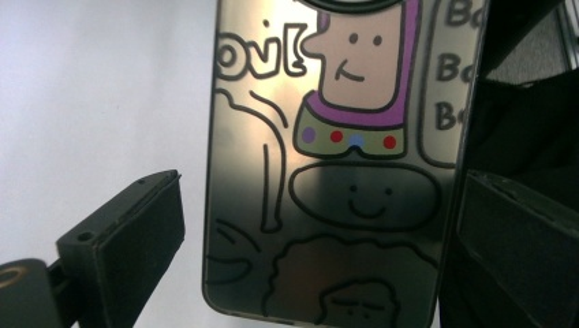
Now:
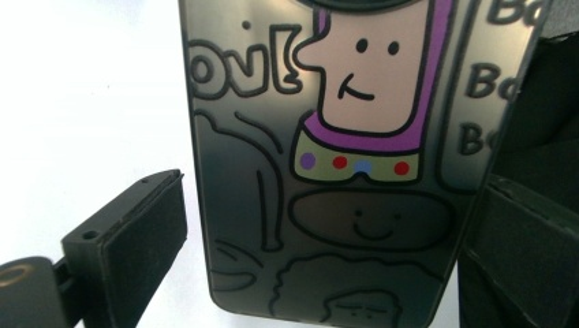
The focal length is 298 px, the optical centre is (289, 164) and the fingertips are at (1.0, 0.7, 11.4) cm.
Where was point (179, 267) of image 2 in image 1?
[176, 265]
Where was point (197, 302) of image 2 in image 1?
[192, 303]
